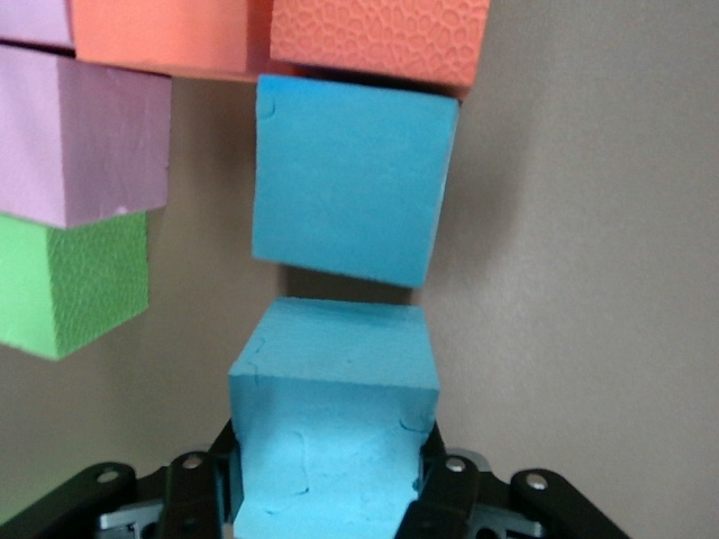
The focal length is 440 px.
### If the blue block located at (353, 156) were turned to face the pink block located at (83, 126), would it be facing to the left or right in the photo?
left

### Would pulling the green block located at (73, 283) to the left bring it closer to the centre of the photo?
no

### If the photo were rotated 90 degrees clockwise, which would be further left: the blue block located at (353, 156) or the green block located at (73, 283)?
the green block

### To keep a tool well away from the blue block located at (353, 156), on which side of the pink block located at (83, 126) should it wait, left or right in the image?
left

### Which way should the green block located at (73, 283) be pushed to move it toward the nearest side edge of the photo, left or right?
left

